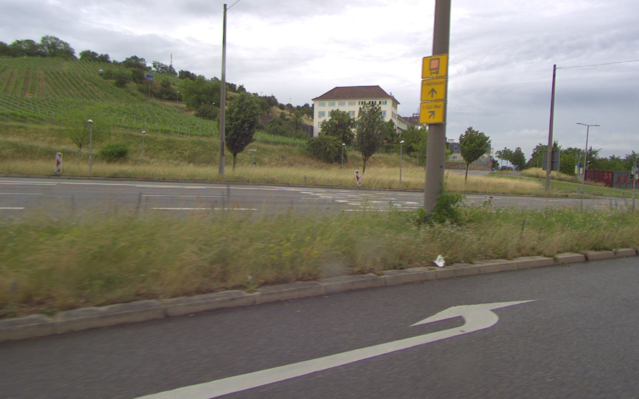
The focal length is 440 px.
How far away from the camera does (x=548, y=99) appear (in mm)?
41032

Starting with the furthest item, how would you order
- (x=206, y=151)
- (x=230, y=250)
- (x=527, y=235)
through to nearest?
(x=206, y=151) → (x=527, y=235) → (x=230, y=250)

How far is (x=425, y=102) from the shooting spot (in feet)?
30.0

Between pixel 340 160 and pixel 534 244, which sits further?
pixel 340 160

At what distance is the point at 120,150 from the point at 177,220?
44.1m

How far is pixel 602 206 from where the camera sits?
41.4 ft

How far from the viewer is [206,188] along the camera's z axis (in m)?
17.3

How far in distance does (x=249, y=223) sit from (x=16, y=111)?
229 ft

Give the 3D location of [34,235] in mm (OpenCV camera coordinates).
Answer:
(-3656, 449, 5426)

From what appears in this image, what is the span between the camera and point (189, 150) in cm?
5559

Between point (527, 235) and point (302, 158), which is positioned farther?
point (302, 158)

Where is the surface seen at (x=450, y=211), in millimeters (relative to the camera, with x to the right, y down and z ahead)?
(2712, 236, 9215)

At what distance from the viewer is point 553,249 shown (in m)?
8.59

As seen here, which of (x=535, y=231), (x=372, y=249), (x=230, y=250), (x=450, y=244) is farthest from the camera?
(x=535, y=231)

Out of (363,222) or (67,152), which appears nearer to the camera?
(363,222)

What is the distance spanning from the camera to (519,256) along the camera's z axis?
7884mm

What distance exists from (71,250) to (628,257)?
944 centimetres

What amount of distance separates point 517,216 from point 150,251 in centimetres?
822

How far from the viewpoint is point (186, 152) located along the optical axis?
5527 centimetres

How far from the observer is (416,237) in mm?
7477

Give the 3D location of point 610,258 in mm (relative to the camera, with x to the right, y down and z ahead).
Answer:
(5513, 1064, 8618)

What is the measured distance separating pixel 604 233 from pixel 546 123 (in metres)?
35.8

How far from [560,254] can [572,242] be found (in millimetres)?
920
